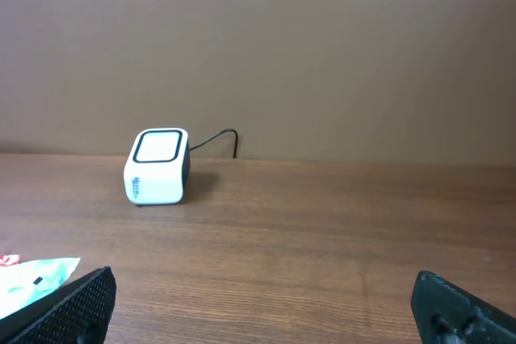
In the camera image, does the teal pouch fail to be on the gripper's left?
no

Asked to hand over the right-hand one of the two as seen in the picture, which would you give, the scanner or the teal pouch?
the scanner

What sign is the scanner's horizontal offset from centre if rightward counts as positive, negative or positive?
negative

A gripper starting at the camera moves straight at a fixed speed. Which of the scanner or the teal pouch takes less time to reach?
the teal pouch

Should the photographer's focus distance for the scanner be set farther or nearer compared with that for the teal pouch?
farther

